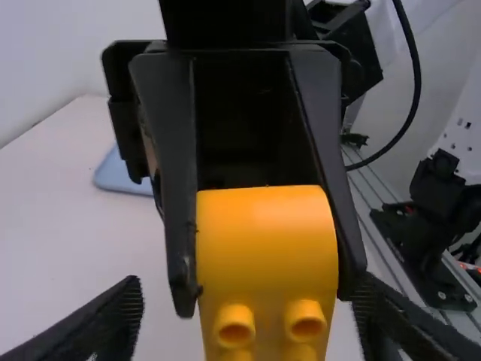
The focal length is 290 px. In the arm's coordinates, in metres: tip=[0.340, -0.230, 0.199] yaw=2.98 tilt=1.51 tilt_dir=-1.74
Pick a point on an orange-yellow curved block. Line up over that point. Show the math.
Orange-yellow curved block: at (266, 241)
Going straight down, the gripper lands at: (248, 289)
Error right in the image ≈ -0.001 m
Error up in the image ≈ -0.016 m (measured parallel to the ground, though from here the point appears above the landing spot)
Image right, in the arm's axes = (cos(yaw), sin(yaw)) = (cos(2.98), sin(2.98)) = (-0.987, 0.161)
Image up, in the arm's axes = (-sin(yaw), cos(yaw)) = (-0.161, -0.987)
Move = error right × image right + error up × image up = -0.001 × (-0.987, 0.161) + (-0.016) × (-0.161, -0.987) = (0.004, 0.016) m
Target = tip + move = (0.340, -0.230) + (0.004, 0.016) = (0.344, -0.214) m
Length of the move = √(0.004² + 0.016²) = 0.016 m
Lined up to begin with (within 0.02 m)? 0.016 < 0.02, so yes
